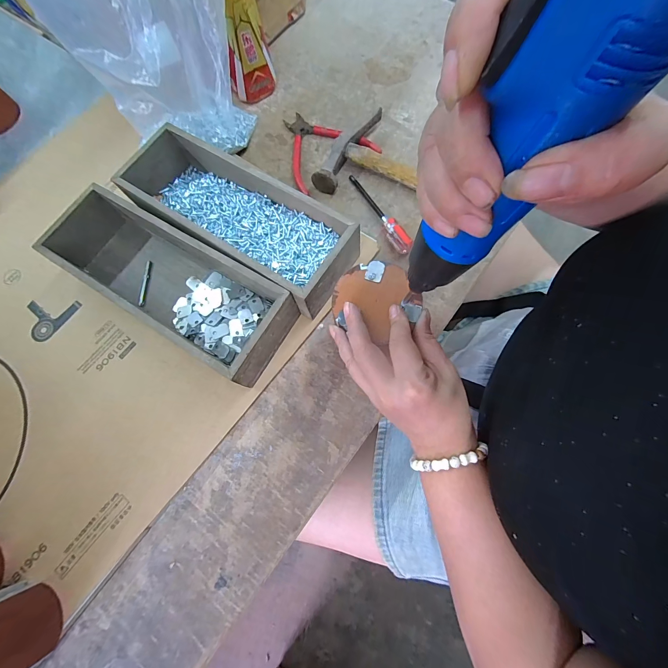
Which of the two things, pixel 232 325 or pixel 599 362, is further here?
pixel 232 325

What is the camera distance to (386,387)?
9.25 inches

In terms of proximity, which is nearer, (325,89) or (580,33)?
(580,33)

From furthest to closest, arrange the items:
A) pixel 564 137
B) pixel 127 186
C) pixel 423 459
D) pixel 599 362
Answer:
1. pixel 127 186
2. pixel 423 459
3. pixel 599 362
4. pixel 564 137

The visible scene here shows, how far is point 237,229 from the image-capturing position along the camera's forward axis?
380 millimetres

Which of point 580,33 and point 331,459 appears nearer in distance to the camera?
point 580,33

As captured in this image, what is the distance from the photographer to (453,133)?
109 millimetres

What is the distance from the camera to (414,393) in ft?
0.721

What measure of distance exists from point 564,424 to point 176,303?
1.256ft

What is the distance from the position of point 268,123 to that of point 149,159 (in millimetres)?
182

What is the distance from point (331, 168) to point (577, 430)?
1.248 ft

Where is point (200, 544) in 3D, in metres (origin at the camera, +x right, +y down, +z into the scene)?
(-0.134, 0.210, 0.316)

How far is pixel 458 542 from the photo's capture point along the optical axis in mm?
230

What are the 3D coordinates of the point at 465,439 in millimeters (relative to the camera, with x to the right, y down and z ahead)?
(99, 79, 237)

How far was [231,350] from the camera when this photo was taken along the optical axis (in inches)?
13.28

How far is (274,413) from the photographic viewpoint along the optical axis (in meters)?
0.349

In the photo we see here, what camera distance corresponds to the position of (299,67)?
0.501 m

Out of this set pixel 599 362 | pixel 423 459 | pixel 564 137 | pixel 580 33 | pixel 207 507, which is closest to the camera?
pixel 580 33

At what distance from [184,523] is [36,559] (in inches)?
5.57

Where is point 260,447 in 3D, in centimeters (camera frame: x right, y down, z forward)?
(-7.9, 12.2, 34.0)

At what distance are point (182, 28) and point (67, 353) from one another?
0.389 metres

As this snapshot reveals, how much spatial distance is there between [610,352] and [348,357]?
0.169 meters

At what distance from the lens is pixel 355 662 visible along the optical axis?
82.4 centimetres
